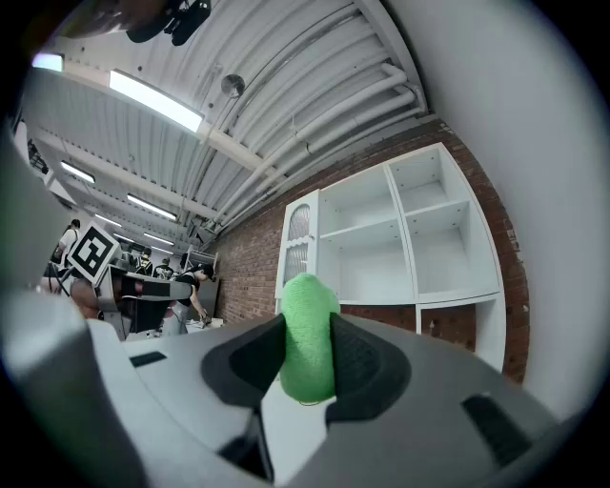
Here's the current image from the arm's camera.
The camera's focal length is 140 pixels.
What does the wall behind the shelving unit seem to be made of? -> It seems to be made of reddish-brown brick.
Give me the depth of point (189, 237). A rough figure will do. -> 357 centimeters.
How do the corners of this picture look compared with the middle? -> Dark and blacked out
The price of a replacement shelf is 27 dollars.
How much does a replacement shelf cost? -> 27 dollars
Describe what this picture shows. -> A wide-angle view shows a gripper holding a soft-looking green object in front of a white shelving unit, with people working in the background of a large room.
